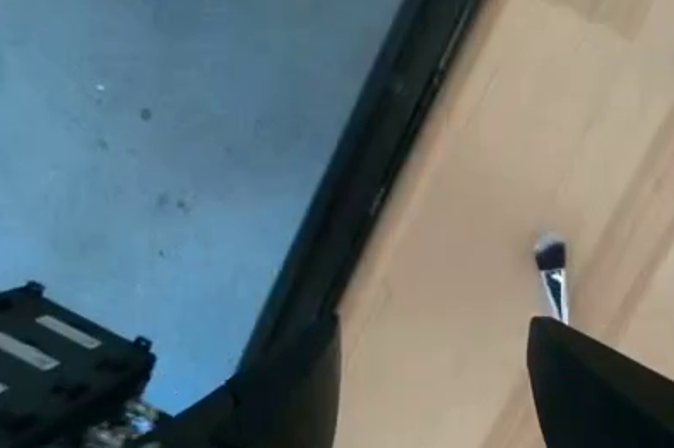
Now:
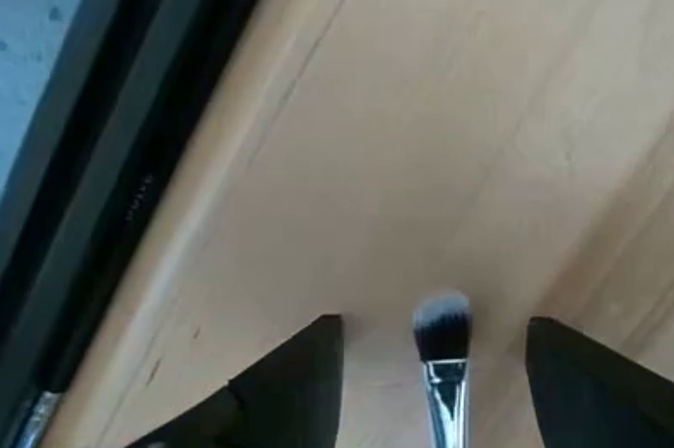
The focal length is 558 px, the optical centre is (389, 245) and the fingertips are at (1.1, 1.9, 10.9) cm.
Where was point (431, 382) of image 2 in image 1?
[546, 283]
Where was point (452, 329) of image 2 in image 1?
[556, 252]
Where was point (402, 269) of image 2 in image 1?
[526, 222]
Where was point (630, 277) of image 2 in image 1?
[649, 215]
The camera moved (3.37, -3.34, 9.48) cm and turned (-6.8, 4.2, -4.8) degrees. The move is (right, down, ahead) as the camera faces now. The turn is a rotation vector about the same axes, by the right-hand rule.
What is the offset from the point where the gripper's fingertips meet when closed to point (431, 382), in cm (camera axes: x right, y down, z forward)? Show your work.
Match in image 1: (546, 283)
Lens distortion: small
Without the rotation = (546, 283) rotated by (6.8, -4.2, 4.8) degrees = (501, 228)
Parallax in y = 228 - 382 = -154 px
Pixels from centre = 228 - 245 = -17 px
Depth = (focal length × move down - pixels from centre × move ahead) / parallax = (558 × (-3.34) - (-17) × 9.48) / (-154) = (-1863.72 - (-161.16)) / (-154) = -1702.56 / (-154) = 11.1 cm
Right of the camera = (x - centre x) × depth / focal length = (431 - 389) × 11.1 / 558 = 0.8 cm
Down from the camera = (y - centre y) × depth / focal length = (382 - 245) × 11.1 / 558 = 2.7 cm
Offset = (right, down, depth) - fingertips = (0.8, 2.7, 11.1) - (1.1, 1.9, 10.9) = (-0.3, 0.8, 0.2) cm
If I closed now, would that point be between the fingertips? yes
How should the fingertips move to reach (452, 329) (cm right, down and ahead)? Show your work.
Match in image 1: (556, 252)
Lens distortion: small
Without the rotation = (556, 252) rotated by (6.8, -4.2, 4.8) degrees = (515, 198)
Parallax in y = 198 - 329 = -131 px
Pixels from centre = 198 - 245 = -47 px
Depth = (focal length × move down - pixels from centre × move ahead) / parallax = (558 × (-3.34) - (-47) × 9.48) / (-131) = (-1863.72 - (-445.56)) / (-131) = -1418.16 / (-131) = 10.8 cm
Right of the camera = (x - centre x) × depth / focal length = (452 - 389) × 10.8 / 558 = 1.2 cm
Down from the camera = (y - centre y) × depth / focal length = (329 - 245) × 10.8 / 558 = 1.6 cm
Offset = (right, down, depth) - fingertips = (1.2, 1.6, 10.8) - (1.1, 1.9, 10.9) = (0.1, -0.3, -0.1) cm
If I closed now, would that point be between the fingertips? yes
